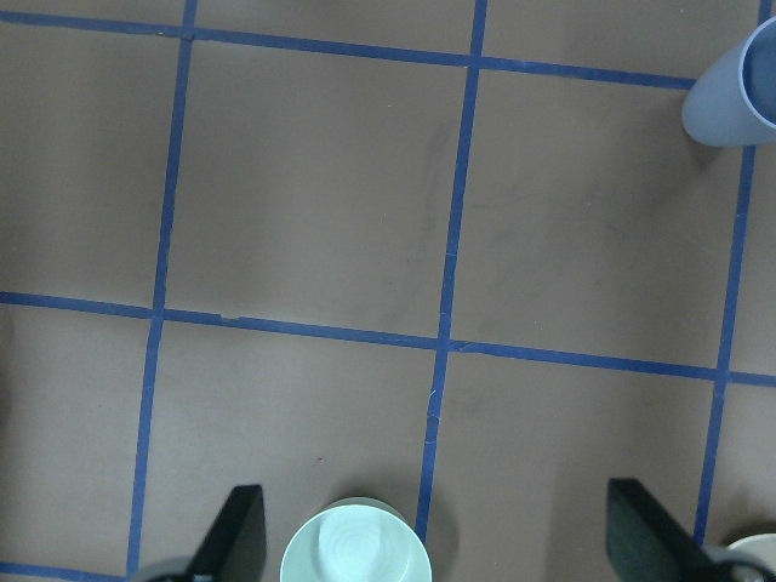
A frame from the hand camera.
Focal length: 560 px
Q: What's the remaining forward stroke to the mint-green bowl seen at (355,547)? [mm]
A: 303 mm along the approach axis.
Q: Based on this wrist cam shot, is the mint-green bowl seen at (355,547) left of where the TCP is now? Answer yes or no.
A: Yes
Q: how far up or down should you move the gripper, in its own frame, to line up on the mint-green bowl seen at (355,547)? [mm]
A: Moving 193 mm down aligns it.
